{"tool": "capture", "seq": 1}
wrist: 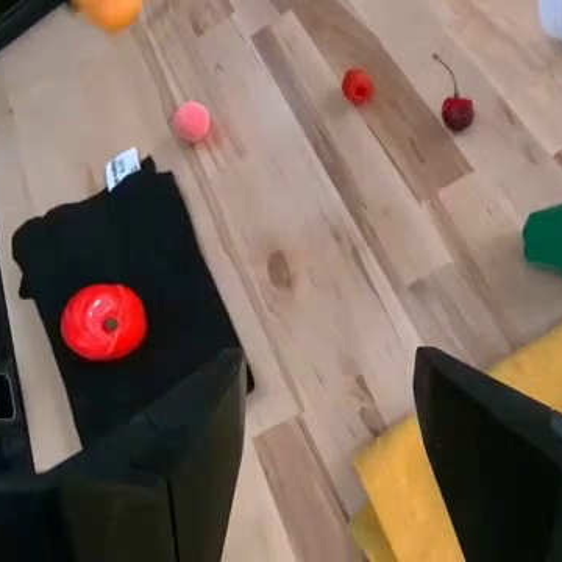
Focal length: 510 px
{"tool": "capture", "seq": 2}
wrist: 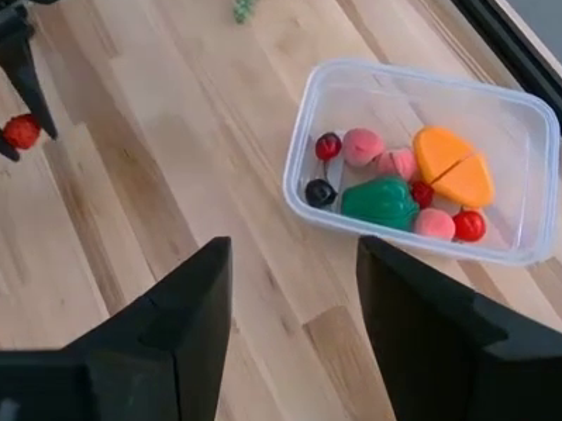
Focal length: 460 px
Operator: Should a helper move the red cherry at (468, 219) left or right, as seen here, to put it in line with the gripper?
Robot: Left.
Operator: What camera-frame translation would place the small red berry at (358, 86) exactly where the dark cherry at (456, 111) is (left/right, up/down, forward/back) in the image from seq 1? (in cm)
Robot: 6.3cm to the right, 3.1cm down and 3.5cm back.
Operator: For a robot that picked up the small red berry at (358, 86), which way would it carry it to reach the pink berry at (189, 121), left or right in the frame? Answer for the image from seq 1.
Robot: Left.
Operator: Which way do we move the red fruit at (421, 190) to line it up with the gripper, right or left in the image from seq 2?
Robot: Left.
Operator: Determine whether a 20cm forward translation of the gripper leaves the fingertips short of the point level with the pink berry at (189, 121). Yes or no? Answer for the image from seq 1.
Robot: Yes.
